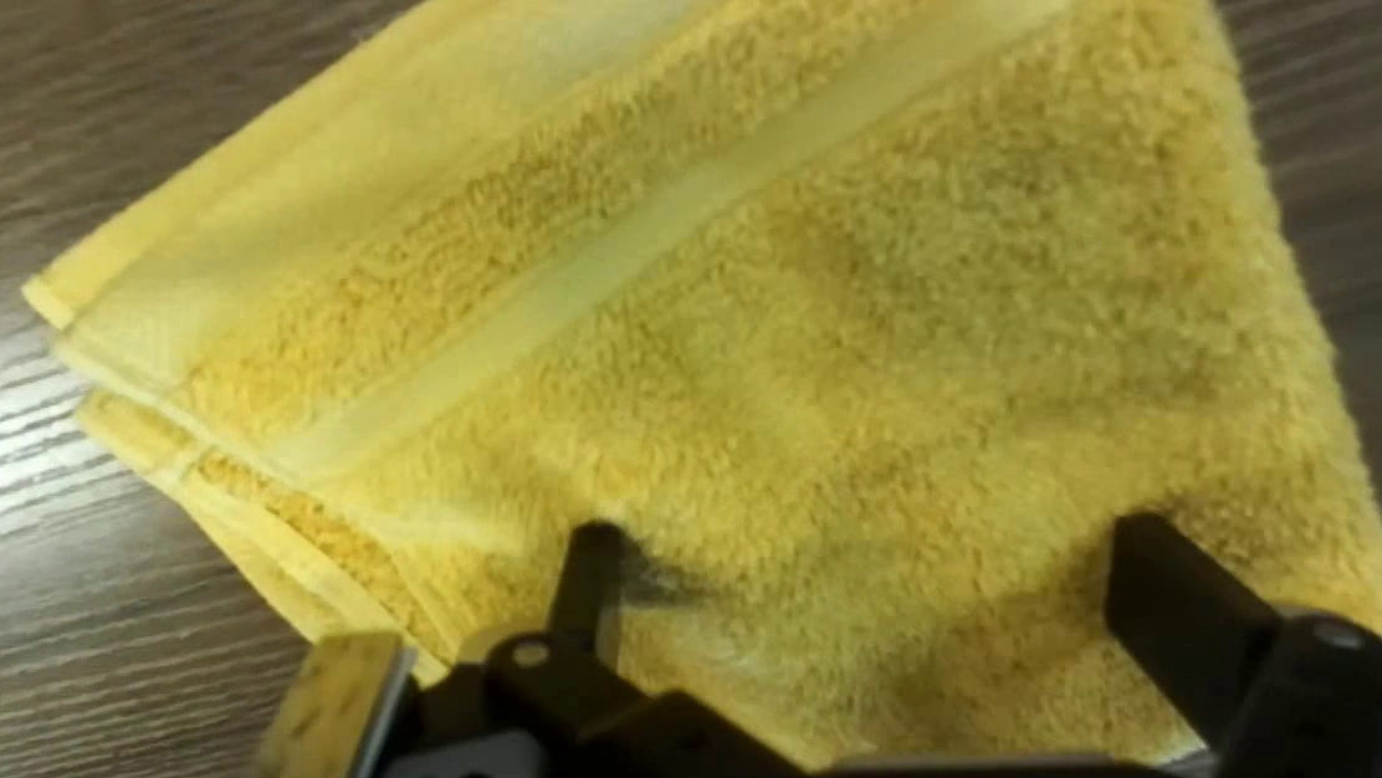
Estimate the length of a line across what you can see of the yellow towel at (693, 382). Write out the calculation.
Physical size ≈ 20.3 cm
Endpoints: (90, 382), (1337, 382)
Size in the image = 1337 − 90 = 1247 px
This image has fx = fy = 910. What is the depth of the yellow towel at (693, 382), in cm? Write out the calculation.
Distance = focal length × physical size ÷ size in the image = 910 × 20.3 ÷ 1247 = 14.8 cm
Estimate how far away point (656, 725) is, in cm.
9.4
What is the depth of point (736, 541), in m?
0.159
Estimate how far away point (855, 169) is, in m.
0.137
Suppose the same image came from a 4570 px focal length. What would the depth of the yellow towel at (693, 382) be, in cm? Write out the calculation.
Distance = focal length × physical size ÷ size in the image = 4570 × 20.3 ÷ 1247 = 74.4 cm
